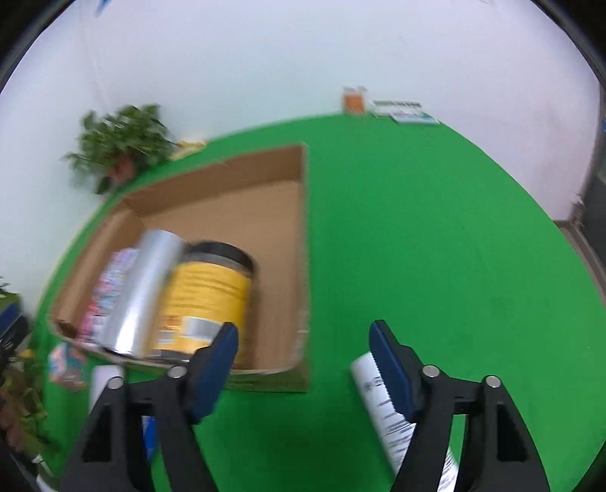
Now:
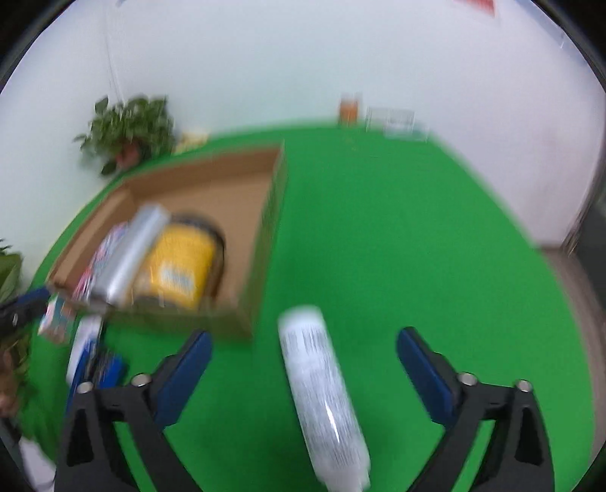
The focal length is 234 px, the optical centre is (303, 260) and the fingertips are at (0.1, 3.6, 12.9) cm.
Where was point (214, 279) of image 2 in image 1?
[251, 315]
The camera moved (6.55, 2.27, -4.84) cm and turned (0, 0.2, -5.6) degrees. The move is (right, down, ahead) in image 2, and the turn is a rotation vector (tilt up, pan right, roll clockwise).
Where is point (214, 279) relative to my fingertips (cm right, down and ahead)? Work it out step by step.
Same point in image 1: (251, 315)
Lens distortion: too large to triangulate
Estimated depth ≈ 28.0 cm
Right of the camera ≈ -11.3 cm
Down from the camera ≈ 2.4 cm
From the fingertips = (right, down, depth) - fingertips = (-11.3, 2.4, 28.0) - (0.1, 3.6, 12.9) = (-11.4, -1.2, 15.1) cm
Between the fingers? no
